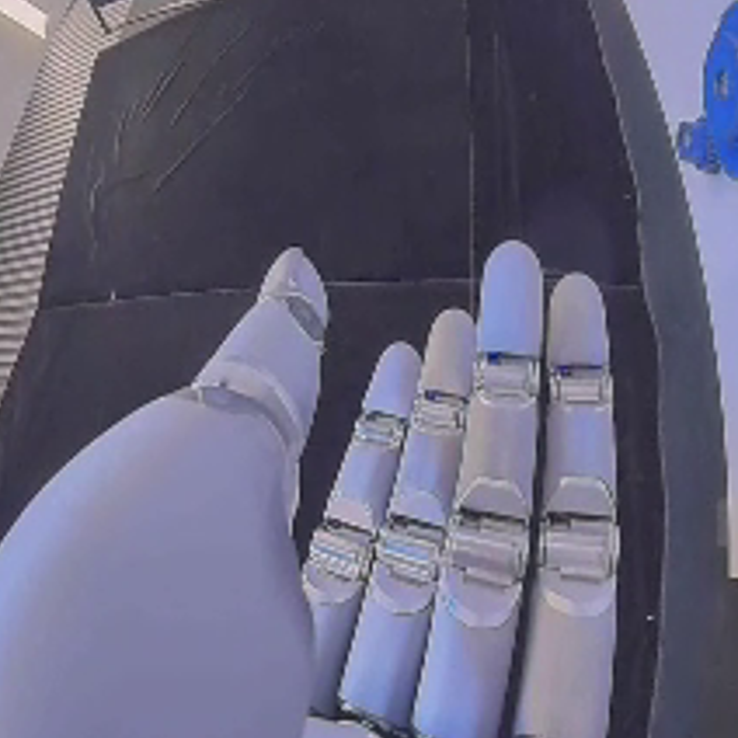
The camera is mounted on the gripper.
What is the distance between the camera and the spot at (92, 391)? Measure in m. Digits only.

0.891

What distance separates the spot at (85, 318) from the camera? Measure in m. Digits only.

0.976

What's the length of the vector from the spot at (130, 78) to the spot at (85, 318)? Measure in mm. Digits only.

650

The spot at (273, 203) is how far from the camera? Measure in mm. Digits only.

918

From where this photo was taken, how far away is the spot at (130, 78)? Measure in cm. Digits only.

120.1

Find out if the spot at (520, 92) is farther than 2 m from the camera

no

